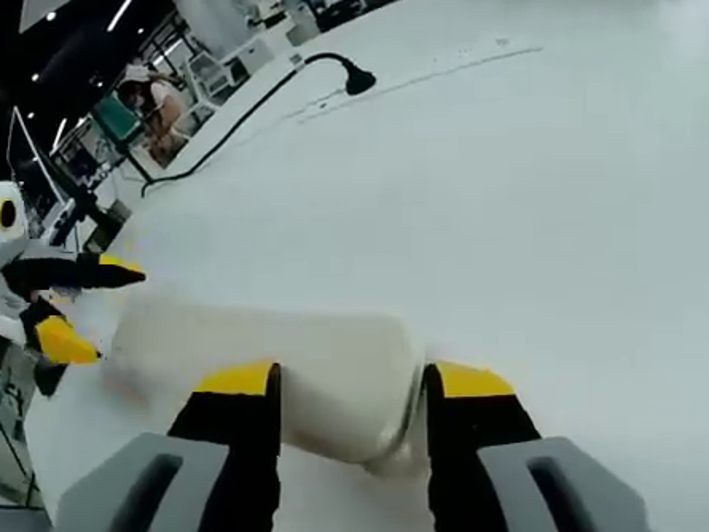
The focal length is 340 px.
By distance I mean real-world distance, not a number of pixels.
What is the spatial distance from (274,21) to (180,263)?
14.911 feet

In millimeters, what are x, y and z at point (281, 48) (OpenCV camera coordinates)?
(-793, -2322, 3031)

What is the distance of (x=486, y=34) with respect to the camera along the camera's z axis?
0.307 meters

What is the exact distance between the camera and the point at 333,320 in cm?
14.3

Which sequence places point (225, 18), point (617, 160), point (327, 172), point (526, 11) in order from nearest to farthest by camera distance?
1. point (617, 160)
2. point (327, 172)
3. point (526, 11)
4. point (225, 18)

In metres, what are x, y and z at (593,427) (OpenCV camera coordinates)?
(0.086, 0.063, 0.089)

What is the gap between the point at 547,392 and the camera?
0.108 meters

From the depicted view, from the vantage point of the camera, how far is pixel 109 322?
339 mm

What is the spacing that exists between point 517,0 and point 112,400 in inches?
27.70

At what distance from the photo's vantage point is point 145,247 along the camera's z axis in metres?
0.417

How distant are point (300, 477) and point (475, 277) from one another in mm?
124

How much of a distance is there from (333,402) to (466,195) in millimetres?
135

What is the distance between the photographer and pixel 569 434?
9.4cm

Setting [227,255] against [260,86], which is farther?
[260,86]

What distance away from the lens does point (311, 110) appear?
399 mm

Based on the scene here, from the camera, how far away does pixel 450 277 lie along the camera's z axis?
16.2cm

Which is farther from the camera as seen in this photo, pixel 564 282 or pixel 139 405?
pixel 139 405

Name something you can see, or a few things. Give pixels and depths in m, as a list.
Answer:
- cutlery case (338, 373): 0.126 m
